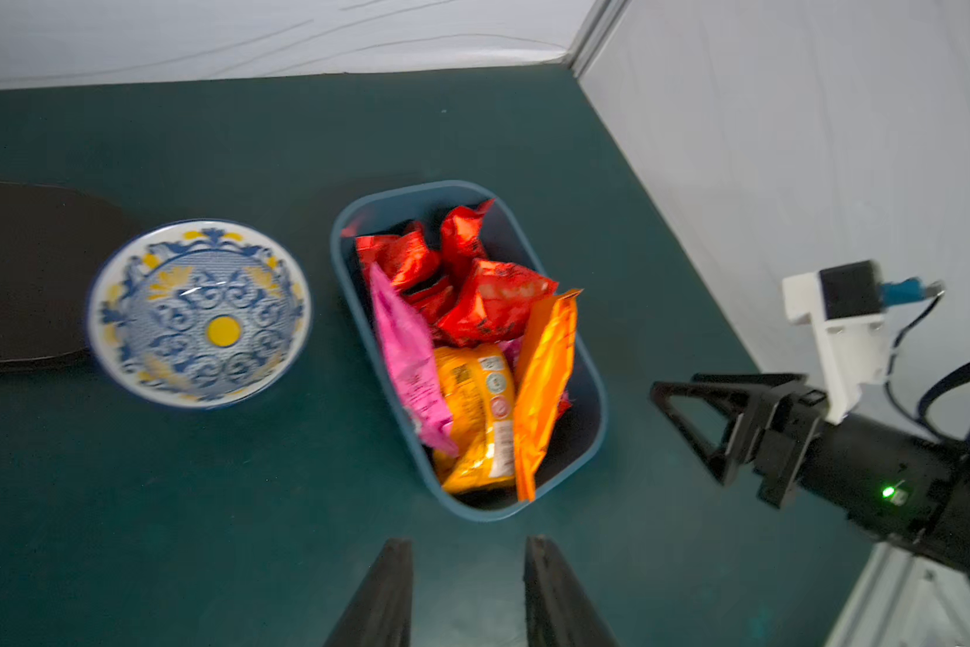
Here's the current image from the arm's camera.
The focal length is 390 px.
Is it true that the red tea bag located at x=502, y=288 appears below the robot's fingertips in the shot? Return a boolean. false
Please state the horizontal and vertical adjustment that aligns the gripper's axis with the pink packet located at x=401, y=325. 4.9 centimeters to the left; 2.0 centimeters down
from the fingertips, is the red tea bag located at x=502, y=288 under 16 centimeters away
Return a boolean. false
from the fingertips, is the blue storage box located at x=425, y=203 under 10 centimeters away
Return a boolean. false
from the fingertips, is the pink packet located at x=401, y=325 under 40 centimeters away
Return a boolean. true
